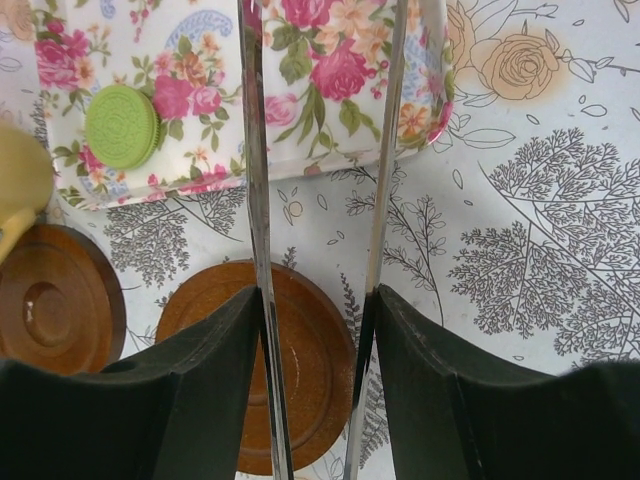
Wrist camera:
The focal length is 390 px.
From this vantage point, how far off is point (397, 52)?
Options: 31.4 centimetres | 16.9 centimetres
16.9 centimetres
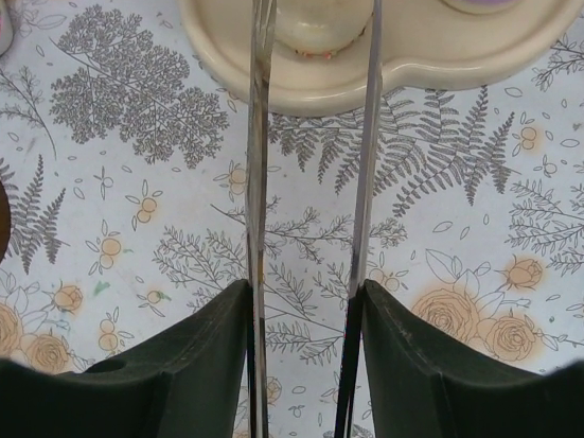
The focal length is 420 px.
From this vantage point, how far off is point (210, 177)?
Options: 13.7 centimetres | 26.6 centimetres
26.6 centimetres
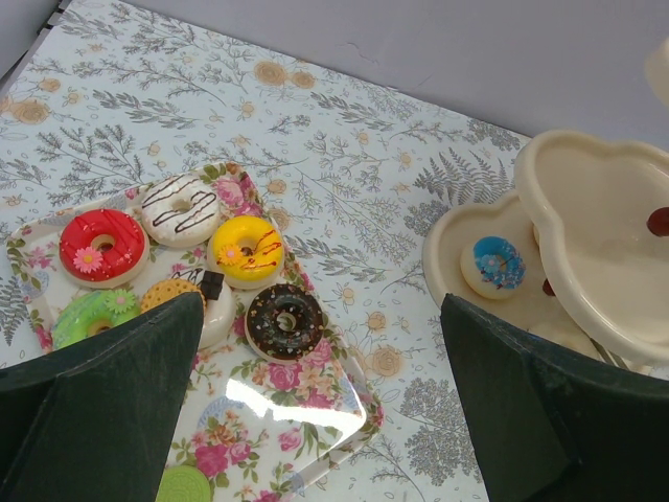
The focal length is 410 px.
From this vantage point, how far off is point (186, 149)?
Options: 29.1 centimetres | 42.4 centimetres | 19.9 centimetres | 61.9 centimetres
42.4 centimetres
